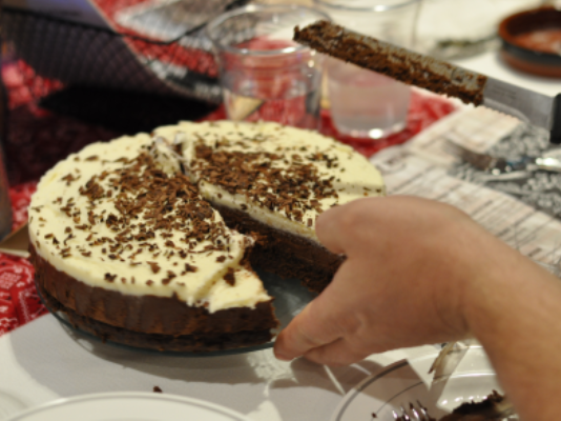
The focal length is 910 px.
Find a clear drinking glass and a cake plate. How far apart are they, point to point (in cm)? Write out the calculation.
Clear drinking glass: at (268, 64), depth ≈ 74.6 cm
Cake plate: at (271, 282), depth ≈ 63.9 cm
Offset across the image ≈ 16.8 cm
Depth offset = 74.6 − 63.9 = 10.7 cm
Straight-line distance = √(offset across the image² + depth offset²) = √(16.8² + 10.7²) = 19.9 cm
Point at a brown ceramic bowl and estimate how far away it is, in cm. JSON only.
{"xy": [547, 40], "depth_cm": 94.2}
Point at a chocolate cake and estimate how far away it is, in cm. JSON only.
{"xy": [181, 236], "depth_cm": 61.0}
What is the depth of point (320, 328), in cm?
53.7
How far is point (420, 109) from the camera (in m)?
0.87
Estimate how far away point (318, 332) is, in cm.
54.0
